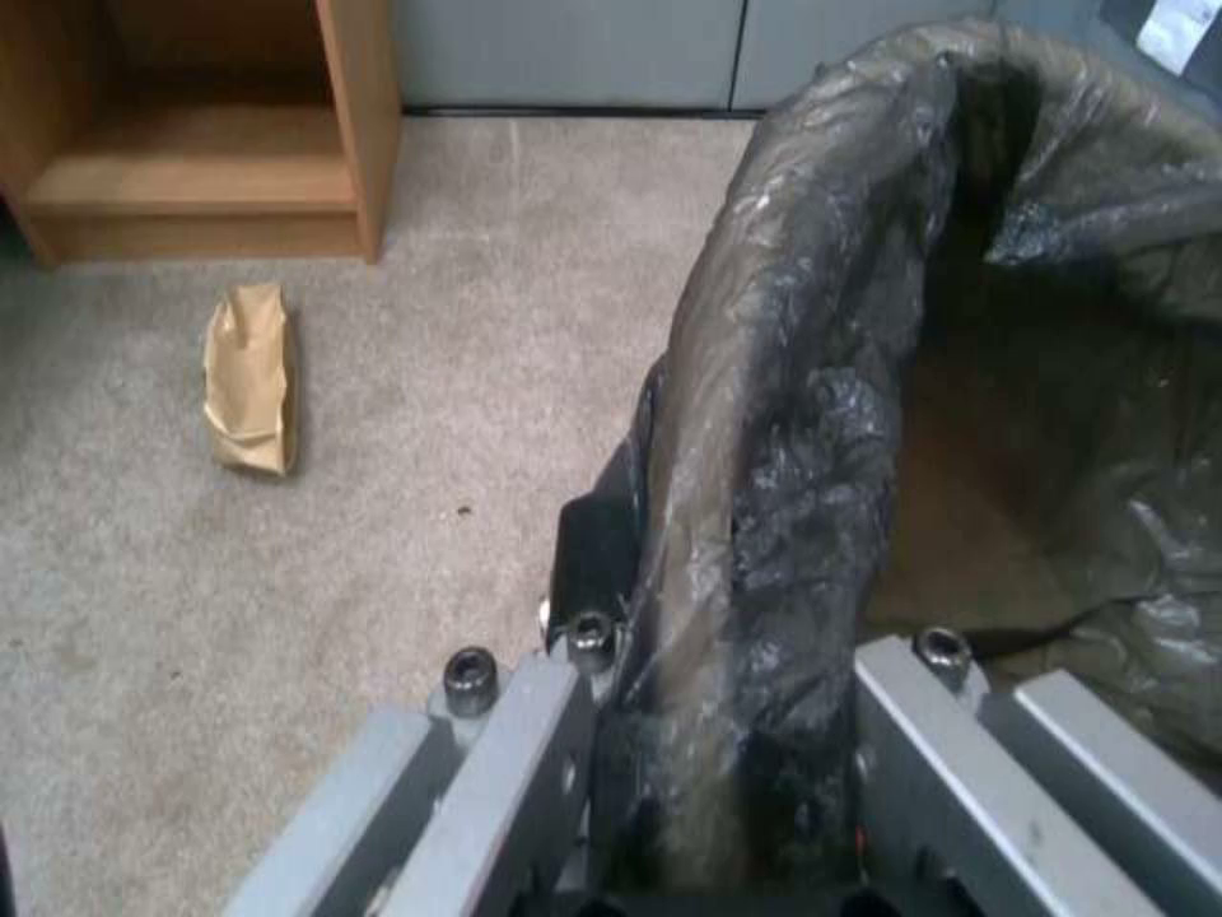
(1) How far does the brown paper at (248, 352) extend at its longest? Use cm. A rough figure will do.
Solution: 19 cm.
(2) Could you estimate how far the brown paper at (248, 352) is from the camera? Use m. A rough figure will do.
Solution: 0.69 m.
